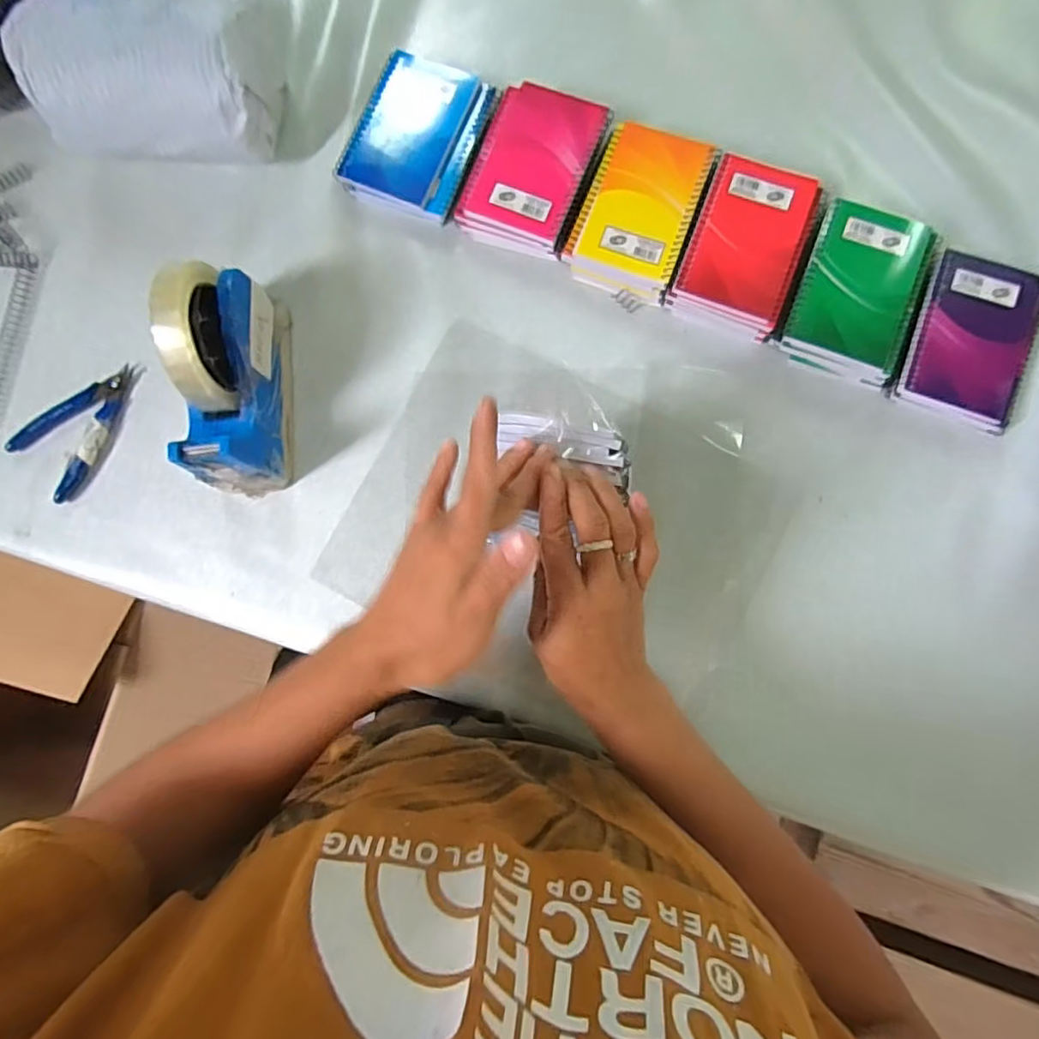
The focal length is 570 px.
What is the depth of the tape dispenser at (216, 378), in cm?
43.4
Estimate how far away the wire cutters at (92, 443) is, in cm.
49.0
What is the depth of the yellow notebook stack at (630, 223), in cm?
49.1
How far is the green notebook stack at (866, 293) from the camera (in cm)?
47.4
